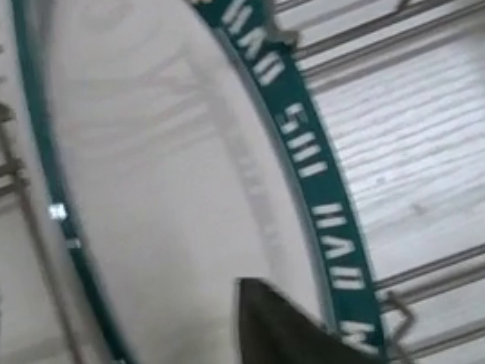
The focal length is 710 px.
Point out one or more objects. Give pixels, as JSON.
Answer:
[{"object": "teal-rim plate", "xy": [169, 133]}]

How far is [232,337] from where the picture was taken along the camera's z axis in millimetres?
162

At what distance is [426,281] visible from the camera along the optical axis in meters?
0.303

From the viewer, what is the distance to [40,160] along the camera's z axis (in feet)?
0.340

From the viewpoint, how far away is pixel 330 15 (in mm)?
312

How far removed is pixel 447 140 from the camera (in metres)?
0.309

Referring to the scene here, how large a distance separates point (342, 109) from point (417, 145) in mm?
34

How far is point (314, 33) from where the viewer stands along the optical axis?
1.020 feet

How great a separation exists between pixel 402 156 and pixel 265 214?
103mm

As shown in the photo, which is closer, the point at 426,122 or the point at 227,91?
the point at 227,91

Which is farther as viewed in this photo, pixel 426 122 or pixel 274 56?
pixel 426 122

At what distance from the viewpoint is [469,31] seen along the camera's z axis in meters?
0.314

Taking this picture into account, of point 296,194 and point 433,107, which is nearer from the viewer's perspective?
point 296,194

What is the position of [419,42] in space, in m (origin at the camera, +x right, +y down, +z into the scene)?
(0.073, -0.058, 0.313)

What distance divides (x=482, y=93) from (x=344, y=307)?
0.391 feet

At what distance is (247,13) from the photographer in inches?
9.85

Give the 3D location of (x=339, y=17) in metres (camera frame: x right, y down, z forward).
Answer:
(0.040, -0.069, 0.312)

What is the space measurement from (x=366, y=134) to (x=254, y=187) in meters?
0.098
